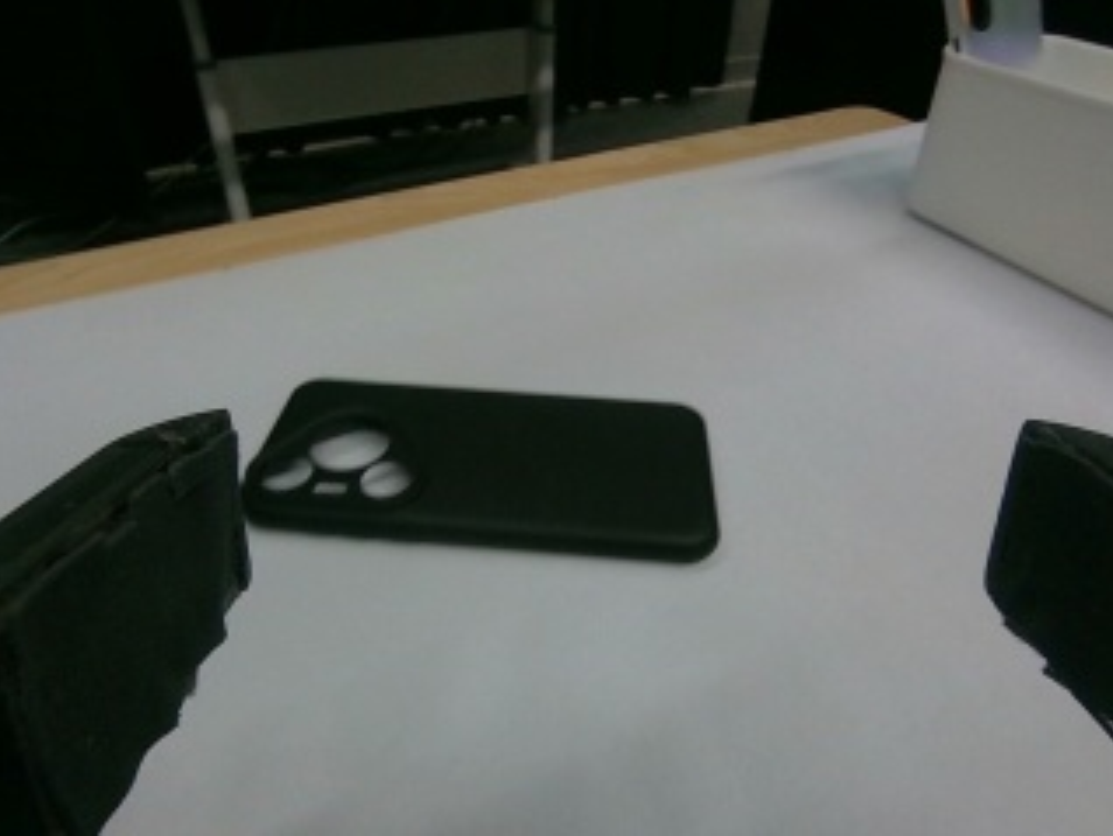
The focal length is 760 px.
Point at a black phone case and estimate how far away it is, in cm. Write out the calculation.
Position in the image: (470, 466)
Endpoints: (263, 449), (713, 486)
Span in the image = sqrt((713 - 263)^2 + (486 - 449)^2) = 452 px
True span: about 16.0 cm
Depth = focal length * true span / span in the image = 760 * 16.0 / 452 = 26.9 cm
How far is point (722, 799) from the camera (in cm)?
19.3
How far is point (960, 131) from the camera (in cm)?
42.0
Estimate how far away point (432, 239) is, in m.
0.427
